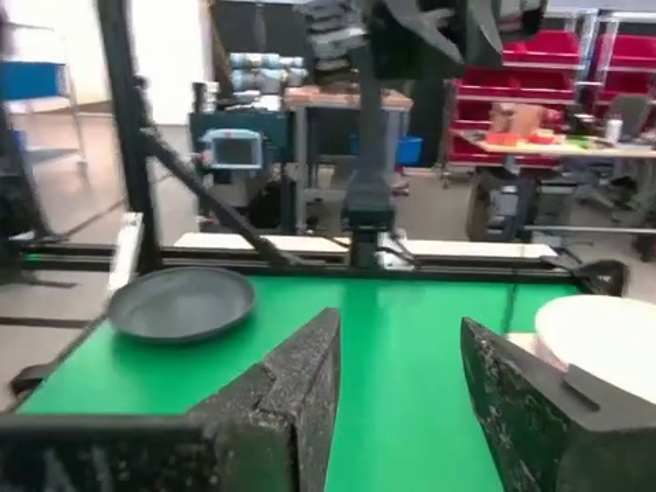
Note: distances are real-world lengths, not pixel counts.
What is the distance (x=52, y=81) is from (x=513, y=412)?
447.4 centimetres

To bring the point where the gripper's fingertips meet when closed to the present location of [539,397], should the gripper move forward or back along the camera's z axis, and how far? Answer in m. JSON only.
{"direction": "back", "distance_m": 0.043}

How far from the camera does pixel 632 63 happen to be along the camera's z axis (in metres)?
3.292

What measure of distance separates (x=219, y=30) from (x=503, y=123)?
2.234 m

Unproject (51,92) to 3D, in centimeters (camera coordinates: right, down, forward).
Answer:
(-225.2, -125.3, 370.8)

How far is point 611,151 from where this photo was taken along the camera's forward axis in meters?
2.591

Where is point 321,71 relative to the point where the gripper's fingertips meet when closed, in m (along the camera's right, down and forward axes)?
(-0.021, -0.149, 0.224)

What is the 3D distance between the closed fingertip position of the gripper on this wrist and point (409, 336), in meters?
0.472

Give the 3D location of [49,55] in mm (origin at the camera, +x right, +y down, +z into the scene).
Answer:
(-2301, -1581, 3771)

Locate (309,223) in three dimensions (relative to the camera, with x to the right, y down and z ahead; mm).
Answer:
(-120, -152, 3011)

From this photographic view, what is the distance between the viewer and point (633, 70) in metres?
3.302

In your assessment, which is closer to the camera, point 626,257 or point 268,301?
point 268,301

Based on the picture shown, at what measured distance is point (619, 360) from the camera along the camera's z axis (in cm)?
41.0

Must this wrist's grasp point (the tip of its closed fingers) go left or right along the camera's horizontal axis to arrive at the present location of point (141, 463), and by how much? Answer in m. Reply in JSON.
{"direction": "left", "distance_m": 0.032}

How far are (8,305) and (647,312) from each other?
2523mm

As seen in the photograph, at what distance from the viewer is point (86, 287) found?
2.326m

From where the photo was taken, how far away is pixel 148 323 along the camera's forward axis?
0.576 m

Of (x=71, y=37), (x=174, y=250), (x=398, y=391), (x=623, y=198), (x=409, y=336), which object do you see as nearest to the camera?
(x=398, y=391)

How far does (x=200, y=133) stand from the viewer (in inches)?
98.69

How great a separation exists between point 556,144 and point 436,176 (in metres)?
1.101

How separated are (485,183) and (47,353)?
2.543 meters

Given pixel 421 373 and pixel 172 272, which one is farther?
pixel 172 272

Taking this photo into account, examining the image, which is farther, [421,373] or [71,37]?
[71,37]

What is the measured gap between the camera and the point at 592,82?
3349 mm

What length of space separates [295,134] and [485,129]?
5.642 feet

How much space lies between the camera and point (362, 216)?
69.4 centimetres

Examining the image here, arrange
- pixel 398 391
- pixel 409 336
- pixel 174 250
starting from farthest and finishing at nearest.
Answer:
1. pixel 174 250
2. pixel 409 336
3. pixel 398 391
